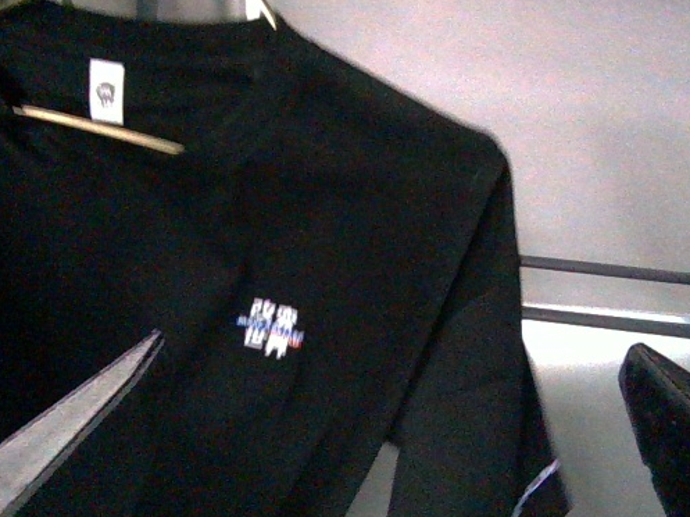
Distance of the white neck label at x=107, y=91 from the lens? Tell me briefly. The range from the camera to the white neck label at x=107, y=91 is 0.288 m.
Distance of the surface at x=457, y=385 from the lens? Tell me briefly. The range from the camera to the surface at x=457, y=385 is 0.304 m.
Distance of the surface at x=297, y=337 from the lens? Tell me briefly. The range from the camera to the surface at x=297, y=337 is 0.310 m.
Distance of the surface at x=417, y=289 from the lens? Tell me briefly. The range from the camera to the surface at x=417, y=289 is 0.301 m.
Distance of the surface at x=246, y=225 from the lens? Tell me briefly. The range from the camera to the surface at x=246, y=225 is 0.294 m.
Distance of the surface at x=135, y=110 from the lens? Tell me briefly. The range from the camera to the surface at x=135, y=110 is 0.290 m.
